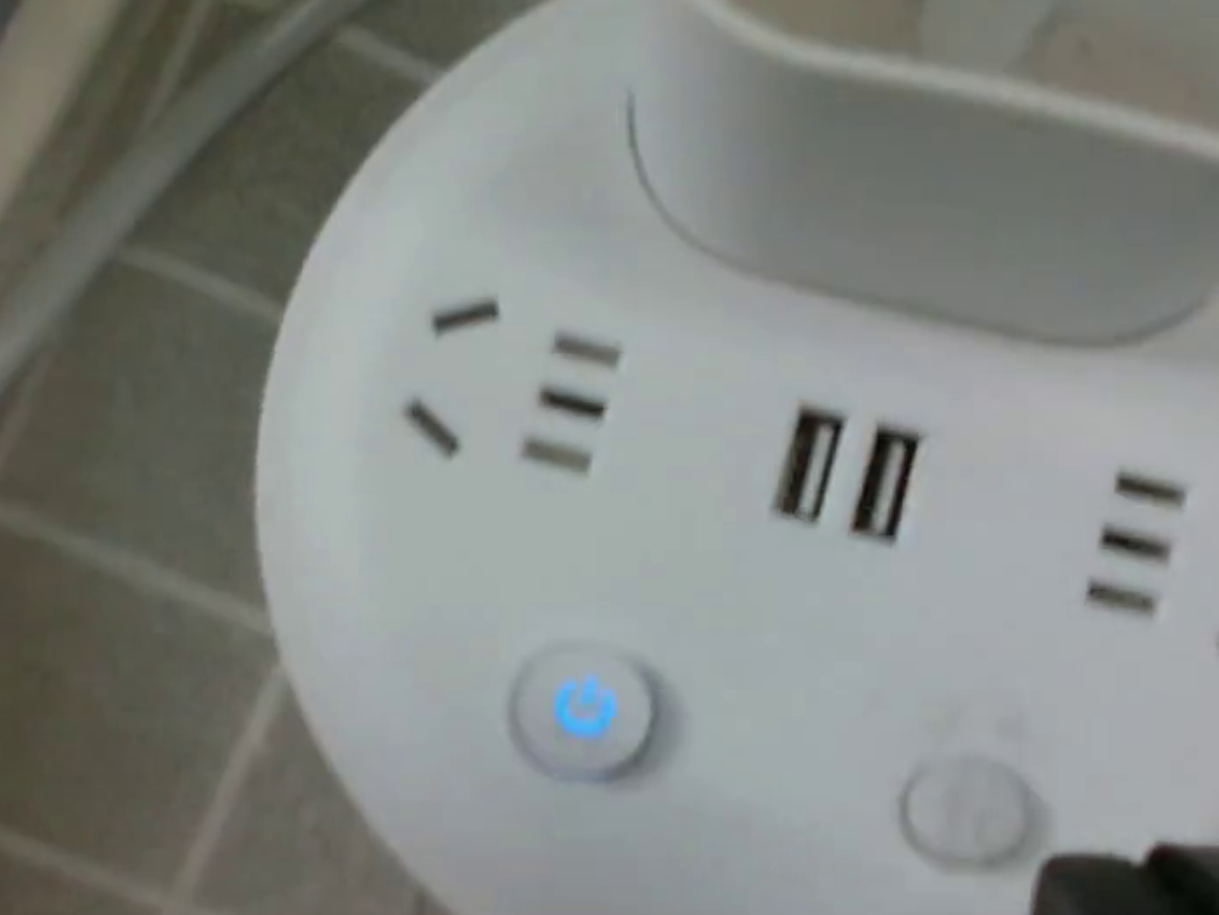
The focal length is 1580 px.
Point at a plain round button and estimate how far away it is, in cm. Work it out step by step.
Location: (968, 810)
Opposite edges: (905, 790), (1034, 836)
Span in pixels = √((1034 − 905)² + (836 − 790)²) = 137 px
Real span ≈ 1.4 cm
Distance from the camera = focal length × real span ÷ span in pixels = 1580 × 1.4 ÷ 137 = 16.1 cm
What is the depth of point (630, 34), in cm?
18.4
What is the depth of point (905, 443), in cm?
17.7
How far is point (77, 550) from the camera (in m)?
0.208
